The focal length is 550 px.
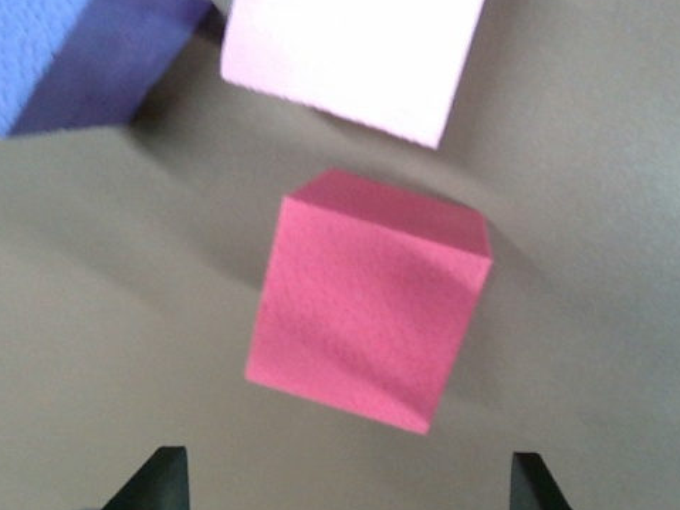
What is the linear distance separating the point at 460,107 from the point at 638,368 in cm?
12.4

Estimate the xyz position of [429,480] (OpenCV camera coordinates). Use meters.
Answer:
(0.040, 0.101, 0.241)

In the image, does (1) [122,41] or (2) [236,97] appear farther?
(2) [236,97]

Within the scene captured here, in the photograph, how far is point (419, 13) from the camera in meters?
0.133

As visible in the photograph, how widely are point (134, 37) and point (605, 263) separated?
178 millimetres

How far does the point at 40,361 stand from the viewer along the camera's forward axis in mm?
262

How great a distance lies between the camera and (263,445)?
0.829ft

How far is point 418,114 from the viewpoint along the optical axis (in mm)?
140

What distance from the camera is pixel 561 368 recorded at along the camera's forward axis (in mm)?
213

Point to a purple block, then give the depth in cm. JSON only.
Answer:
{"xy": [47, 24], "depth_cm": 15.0}

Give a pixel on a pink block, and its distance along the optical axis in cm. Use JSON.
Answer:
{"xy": [359, 24], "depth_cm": 13.6}

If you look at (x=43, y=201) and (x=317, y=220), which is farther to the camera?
(x=43, y=201)

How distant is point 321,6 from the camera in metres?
0.137

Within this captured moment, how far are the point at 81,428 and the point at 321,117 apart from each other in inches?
7.44

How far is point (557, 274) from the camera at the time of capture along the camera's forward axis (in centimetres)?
20.2

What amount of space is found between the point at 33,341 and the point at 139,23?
0.160m

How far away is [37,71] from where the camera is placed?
0.508ft

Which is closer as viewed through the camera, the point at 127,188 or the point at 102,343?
the point at 127,188

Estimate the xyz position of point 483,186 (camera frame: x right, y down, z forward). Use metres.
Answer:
(0.053, -0.025, 0.199)
